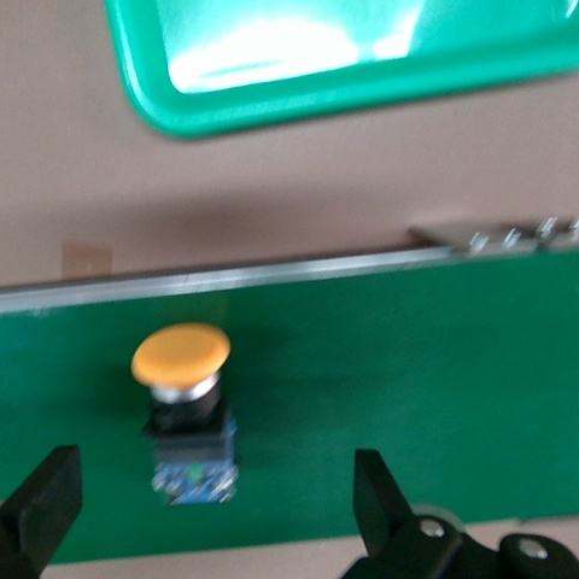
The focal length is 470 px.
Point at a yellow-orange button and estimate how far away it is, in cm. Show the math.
Position in the image: (181, 355)
Edge pixels: (134, 356), (227, 356)
Span in pixels = 227 − 134 = 93 px
Actual span ≈ 3.9 cm
Depth = focal length × actual span ÷ span in pixels = 470 × 3.9 ÷ 93 = 19.7 cm
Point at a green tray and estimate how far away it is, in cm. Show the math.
Position in the image: (208, 65)
Edge pixels: (121, 68), (578, 68)
Span in pixels = 578 − 121 = 457 px
Actual span ≈ 22.2 cm
Depth = focal length × actual span ÷ span in pixels = 470 × 22.2 ÷ 457 = 22.8 cm
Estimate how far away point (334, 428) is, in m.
0.226
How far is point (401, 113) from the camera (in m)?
0.249
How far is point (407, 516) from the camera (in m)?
0.113
